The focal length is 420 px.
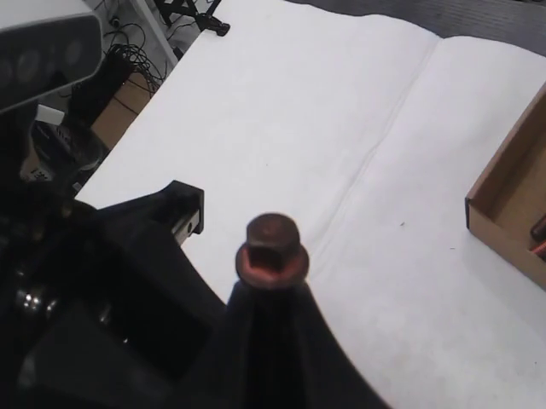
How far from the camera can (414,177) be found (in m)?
0.416

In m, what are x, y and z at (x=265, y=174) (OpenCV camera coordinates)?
(-0.009, -0.015, 0.491)

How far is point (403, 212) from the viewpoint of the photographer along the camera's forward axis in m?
0.402

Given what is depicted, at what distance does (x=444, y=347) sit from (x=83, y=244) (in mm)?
293

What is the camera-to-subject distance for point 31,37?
12.1 centimetres

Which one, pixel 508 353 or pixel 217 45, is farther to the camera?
pixel 217 45

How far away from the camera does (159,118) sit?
61.2cm

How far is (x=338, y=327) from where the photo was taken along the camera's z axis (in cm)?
37.0

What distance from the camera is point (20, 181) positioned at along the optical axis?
0.144 metres

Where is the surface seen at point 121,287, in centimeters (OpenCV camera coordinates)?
(-4.9, 3.3, 14.0)

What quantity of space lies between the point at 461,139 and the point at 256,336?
1.248ft

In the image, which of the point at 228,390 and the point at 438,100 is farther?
the point at 438,100

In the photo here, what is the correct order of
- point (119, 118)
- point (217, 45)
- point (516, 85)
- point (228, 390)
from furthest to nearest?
point (119, 118) → point (217, 45) → point (516, 85) → point (228, 390)

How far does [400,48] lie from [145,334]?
46.6cm

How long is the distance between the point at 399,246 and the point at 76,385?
0.324 m

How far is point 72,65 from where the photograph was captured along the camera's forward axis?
0.461ft

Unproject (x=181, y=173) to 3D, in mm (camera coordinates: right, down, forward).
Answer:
(-117, -18, 542)

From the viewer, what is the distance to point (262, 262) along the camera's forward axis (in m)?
0.092

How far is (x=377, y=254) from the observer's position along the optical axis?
390 mm

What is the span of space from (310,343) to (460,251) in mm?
313

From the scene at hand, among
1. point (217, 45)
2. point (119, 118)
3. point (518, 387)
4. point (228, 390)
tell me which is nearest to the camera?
point (228, 390)

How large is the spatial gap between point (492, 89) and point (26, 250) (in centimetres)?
44.0

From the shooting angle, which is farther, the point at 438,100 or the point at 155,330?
the point at 438,100
